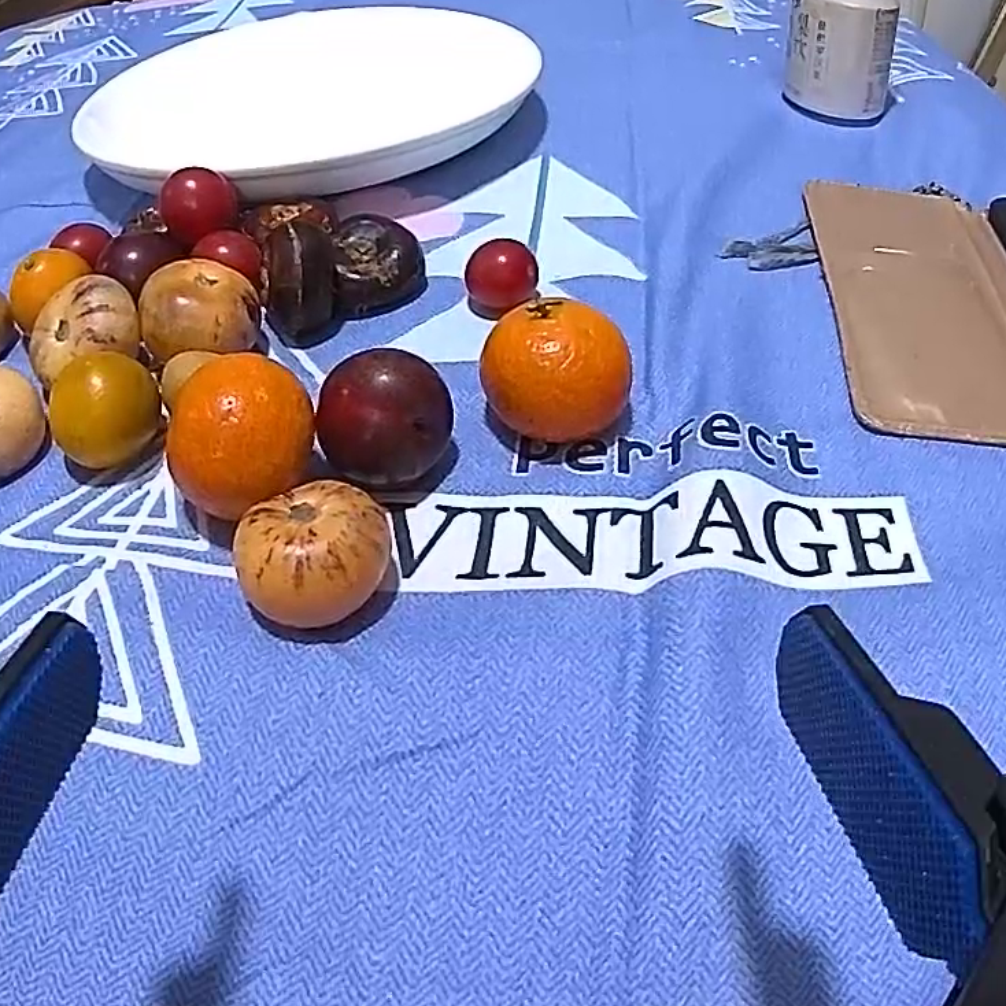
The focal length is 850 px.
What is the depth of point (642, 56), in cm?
52.1
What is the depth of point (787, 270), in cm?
32.3
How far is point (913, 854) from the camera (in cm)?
6.7
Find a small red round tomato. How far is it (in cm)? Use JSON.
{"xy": [198, 202], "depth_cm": 32.2}
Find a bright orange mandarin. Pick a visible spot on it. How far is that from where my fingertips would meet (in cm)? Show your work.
Where the fingertips would meet: pixel (449, 612), depth ~ 12.9 cm
Bright orange mandarin: pixel (555, 357), depth ~ 24.1 cm
Forward = object depth - fingertip depth = 24.1 - 12.9 = 11.2 cm
Right of the fingertips ~ 3.1 cm
Down from the fingertips ~ -4.3 cm
Total distance = sqrt(forward**2 + right**2 + down**2) = sqrt(11.2**2 + 3.1**2 + (-4.3)**2) = 12.4 cm
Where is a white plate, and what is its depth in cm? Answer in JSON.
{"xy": [326, 97], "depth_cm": 47.8}
